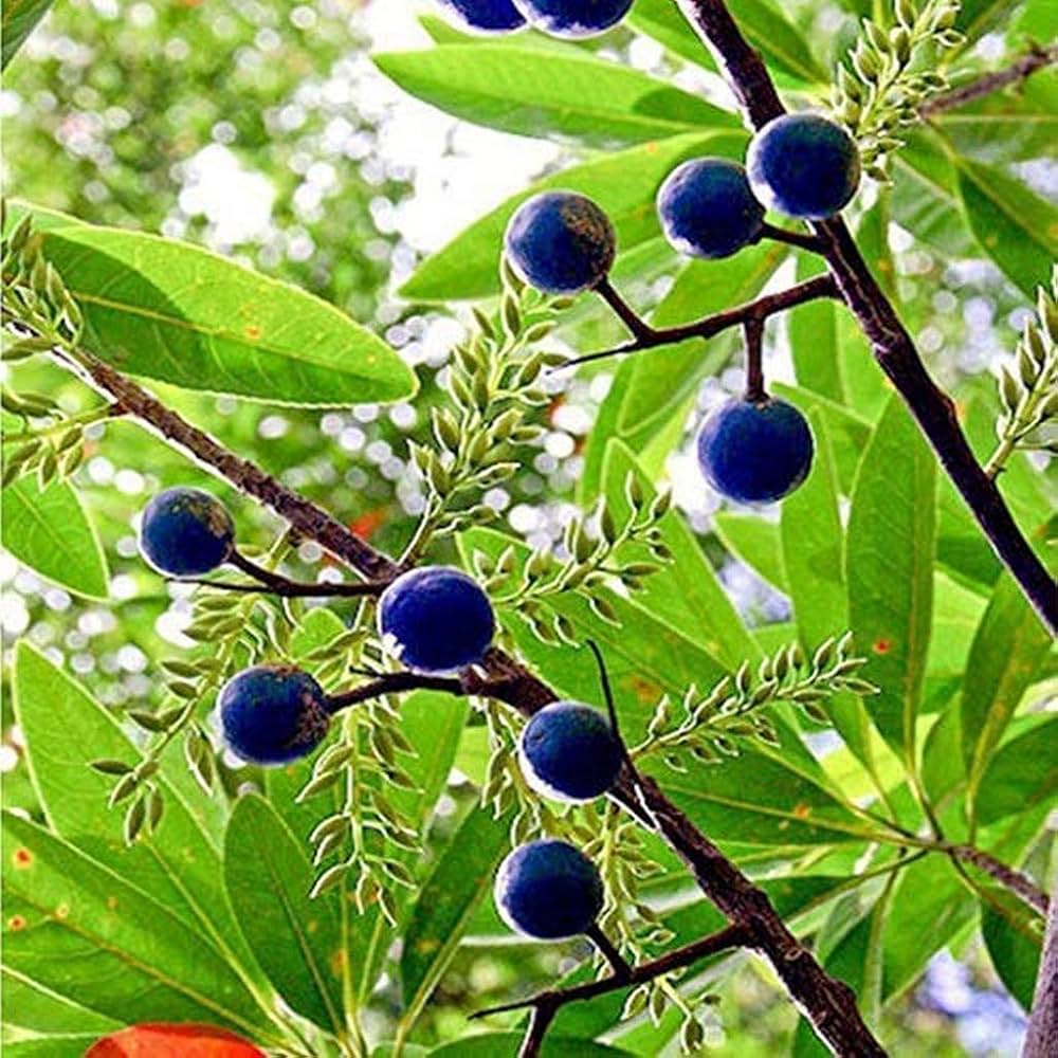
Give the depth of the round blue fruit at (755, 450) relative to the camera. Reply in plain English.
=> 22.2 inches.
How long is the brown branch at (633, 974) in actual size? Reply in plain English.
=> Probably 1.9 inches.
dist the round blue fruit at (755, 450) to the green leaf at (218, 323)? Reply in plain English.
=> 6.0 inches or so.
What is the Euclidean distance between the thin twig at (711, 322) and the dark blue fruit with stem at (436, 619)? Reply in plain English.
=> Around 2.7 inches.
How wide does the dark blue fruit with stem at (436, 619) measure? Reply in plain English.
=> That'd be about 0.8 inches.
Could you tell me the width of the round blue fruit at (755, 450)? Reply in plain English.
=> Maybe 0.8 inches.
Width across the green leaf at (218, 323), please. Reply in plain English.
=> roughly 1.1 inches
